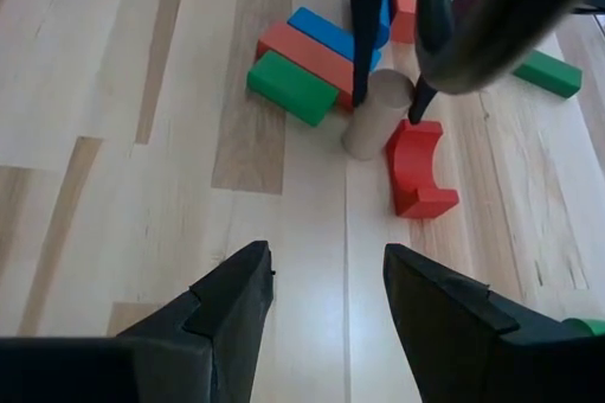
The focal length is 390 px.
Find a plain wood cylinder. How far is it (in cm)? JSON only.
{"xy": [374, 122], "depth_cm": 23.8}
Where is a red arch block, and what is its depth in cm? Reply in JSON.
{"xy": [424, 200], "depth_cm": 23.5}
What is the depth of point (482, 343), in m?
0.059
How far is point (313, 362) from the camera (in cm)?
21.3
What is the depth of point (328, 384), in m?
0.210
